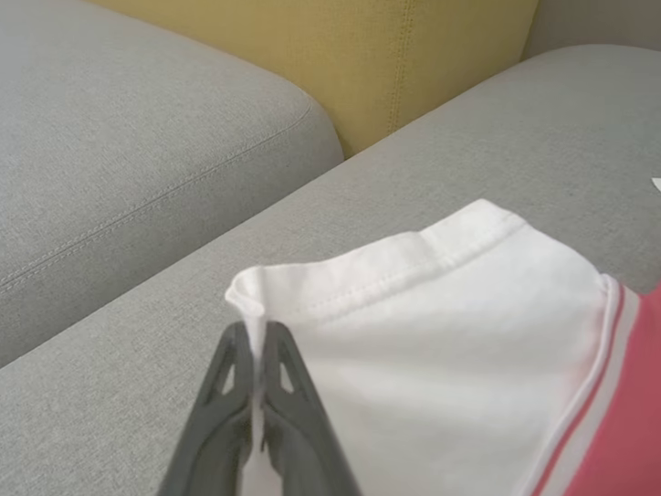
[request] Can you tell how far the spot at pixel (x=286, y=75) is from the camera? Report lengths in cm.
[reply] The depth is 64.2 cm.
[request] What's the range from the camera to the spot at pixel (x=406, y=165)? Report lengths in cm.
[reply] Around 38.5 cm.
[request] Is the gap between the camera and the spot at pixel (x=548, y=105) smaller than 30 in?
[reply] yep
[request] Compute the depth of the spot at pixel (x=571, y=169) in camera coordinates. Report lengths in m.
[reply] It's 0.362 m away.
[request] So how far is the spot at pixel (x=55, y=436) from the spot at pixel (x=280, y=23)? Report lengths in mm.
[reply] About 562 mm.
